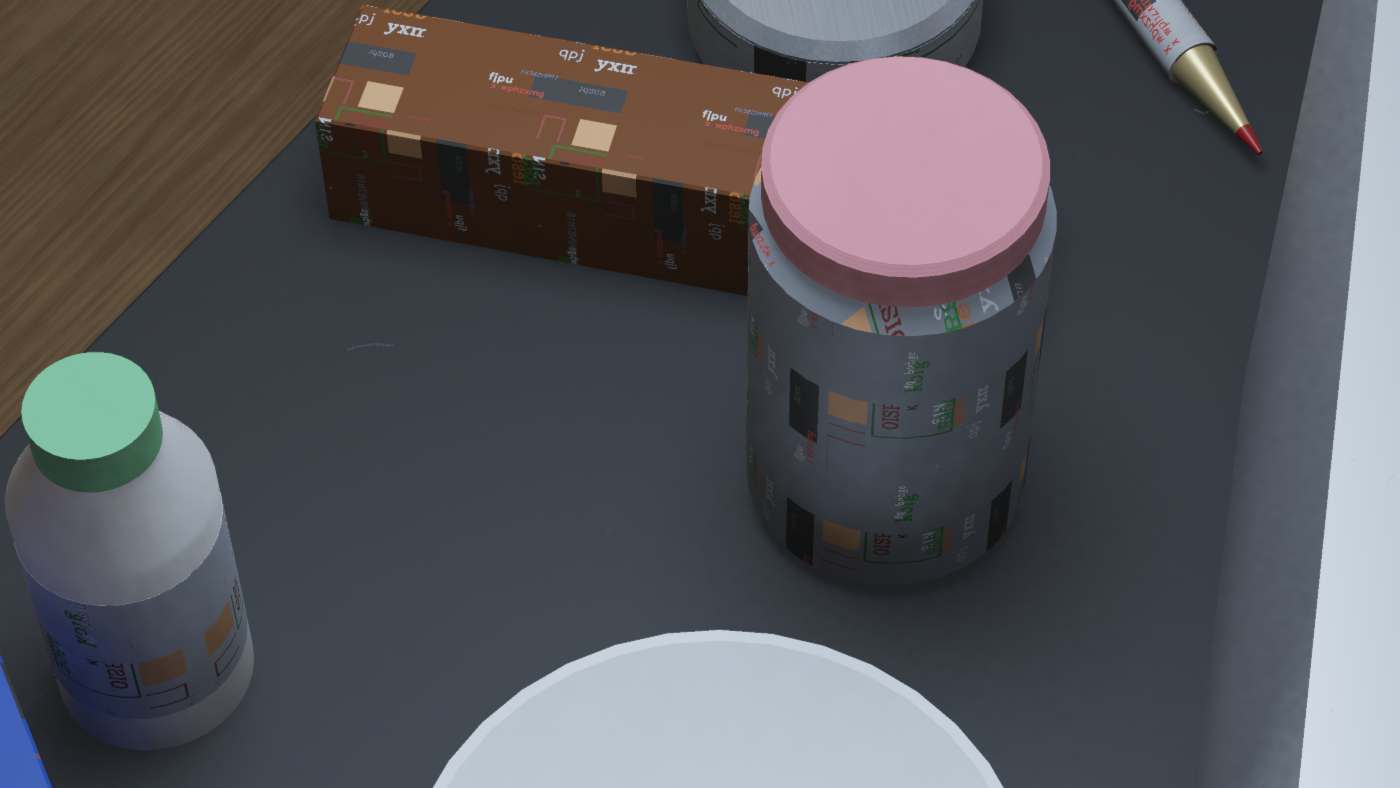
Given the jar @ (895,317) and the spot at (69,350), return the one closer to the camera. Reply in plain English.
The jar @ (895,317) is closest.

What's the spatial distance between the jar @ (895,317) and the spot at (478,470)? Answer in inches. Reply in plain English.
My estimate is 6.2 inches.

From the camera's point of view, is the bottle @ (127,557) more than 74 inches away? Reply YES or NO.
NO

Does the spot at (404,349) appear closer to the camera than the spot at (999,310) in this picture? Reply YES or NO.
NO

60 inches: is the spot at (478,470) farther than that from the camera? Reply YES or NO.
NO

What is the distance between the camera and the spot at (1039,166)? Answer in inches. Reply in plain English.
Close to 30.3 inches.

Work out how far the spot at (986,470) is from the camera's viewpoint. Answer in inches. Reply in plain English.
32.4 inches from the camera.

